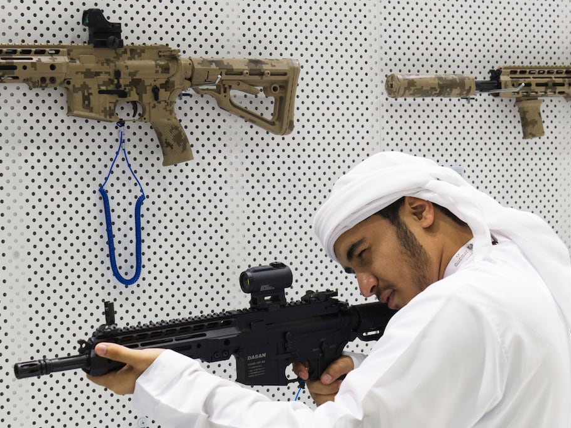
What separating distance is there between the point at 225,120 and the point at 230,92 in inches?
3.0

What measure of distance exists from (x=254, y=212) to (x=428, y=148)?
0.56 m

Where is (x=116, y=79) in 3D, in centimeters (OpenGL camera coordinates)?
(-39, 31, -182)

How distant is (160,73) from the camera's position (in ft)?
6.11

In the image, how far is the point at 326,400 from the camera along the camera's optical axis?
188 cm

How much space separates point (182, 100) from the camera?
6.51 feet

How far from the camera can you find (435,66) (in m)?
2.27

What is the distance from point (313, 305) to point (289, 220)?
37 cm

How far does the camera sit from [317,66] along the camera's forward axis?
6.97 ft

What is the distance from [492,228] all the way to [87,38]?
104 cm

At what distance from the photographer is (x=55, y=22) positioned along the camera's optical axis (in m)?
1.86

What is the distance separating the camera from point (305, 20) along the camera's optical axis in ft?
6.93

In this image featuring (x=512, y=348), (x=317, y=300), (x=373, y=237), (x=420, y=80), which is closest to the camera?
(x=512, y=348)

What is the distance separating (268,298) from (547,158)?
1138 mm

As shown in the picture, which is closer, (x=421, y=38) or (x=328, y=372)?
(x=328, y=372)

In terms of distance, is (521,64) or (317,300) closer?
(317,300)

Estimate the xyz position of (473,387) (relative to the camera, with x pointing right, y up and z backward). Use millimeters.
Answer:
(304, -281, -1284)

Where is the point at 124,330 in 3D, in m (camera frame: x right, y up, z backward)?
(-0.31, -0.22, -1.51)

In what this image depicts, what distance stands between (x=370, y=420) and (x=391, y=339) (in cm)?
14

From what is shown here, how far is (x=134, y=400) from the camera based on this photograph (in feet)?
4.75

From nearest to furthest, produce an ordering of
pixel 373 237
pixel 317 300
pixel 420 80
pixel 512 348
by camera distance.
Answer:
pixel 512 348 → pixel 373 237 → pixel 317 300 → pixel 420 80

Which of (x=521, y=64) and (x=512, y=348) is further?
(x=521, y=64)

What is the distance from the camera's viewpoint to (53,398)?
6.13 feet
